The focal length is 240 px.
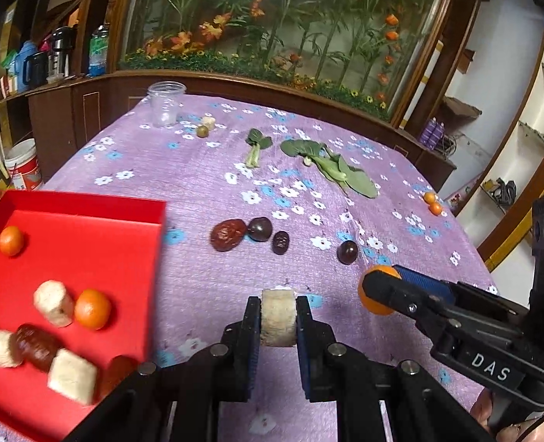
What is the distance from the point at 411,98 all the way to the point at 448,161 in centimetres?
55.8

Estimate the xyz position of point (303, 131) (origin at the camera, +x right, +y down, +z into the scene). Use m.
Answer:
(0.080, -0.234, 0.590)

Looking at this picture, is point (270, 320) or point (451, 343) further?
point (270, 320)

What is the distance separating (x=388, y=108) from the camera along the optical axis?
132.2 cm

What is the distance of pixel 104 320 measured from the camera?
0.138 meters

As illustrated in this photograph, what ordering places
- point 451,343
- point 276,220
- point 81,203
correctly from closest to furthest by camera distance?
point 451,343, point 81,203, point 276,220

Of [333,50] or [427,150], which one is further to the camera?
[427,150]

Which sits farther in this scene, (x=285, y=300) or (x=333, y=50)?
(x=333, y=50)

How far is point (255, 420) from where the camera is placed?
0.416 ft

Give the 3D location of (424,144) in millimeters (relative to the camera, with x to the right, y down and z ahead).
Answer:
(1040, -556, 1345)

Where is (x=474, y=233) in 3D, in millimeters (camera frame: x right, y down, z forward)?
(1322, 46, 1141)

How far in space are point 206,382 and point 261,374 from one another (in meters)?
0.122

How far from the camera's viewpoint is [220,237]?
0.229 meters

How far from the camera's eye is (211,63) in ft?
3.564

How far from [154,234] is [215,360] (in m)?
0.193

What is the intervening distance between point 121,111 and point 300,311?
1537 mm

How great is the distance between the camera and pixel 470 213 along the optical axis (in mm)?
1141

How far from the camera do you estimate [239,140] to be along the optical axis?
451mm

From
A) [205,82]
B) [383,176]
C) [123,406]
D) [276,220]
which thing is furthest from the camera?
[205,82]

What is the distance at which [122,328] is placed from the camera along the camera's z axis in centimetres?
14.9

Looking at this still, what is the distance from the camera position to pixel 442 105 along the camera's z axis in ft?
4.016

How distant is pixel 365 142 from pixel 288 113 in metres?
0.262

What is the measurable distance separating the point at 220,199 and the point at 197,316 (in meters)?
0.155
